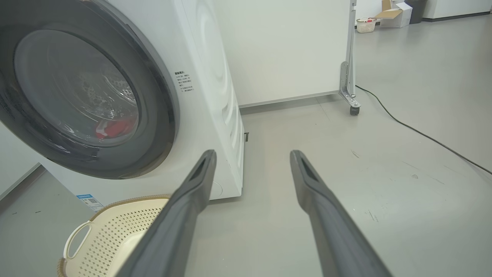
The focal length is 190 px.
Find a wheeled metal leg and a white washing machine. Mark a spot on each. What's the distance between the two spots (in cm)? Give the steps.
Wheeled metal leg: at (344, 92), depth: about 97.7 cm
White washing machine: at (118, 103), depth: about 48.0 cm
Gap in the image plane: about 85.2 cm
Depth gap = 97.7 - 48.0 = 49.7 cm
Straight-line distance = sqrt(gap in the image plane^2 + depth gap^2) = sqrt(85.2^2 + 49.7^2) = 98.6 cm
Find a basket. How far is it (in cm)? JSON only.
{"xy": [118, 225], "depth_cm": 56.5}
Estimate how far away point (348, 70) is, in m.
0.928
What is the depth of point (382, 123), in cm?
81.8
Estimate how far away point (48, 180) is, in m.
0.986
